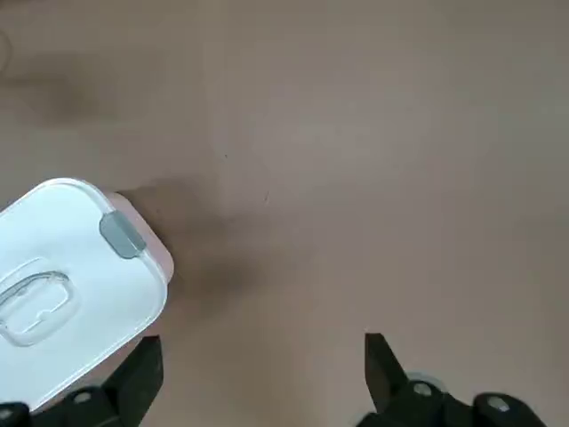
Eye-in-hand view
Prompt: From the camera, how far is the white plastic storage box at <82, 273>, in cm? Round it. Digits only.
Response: 47

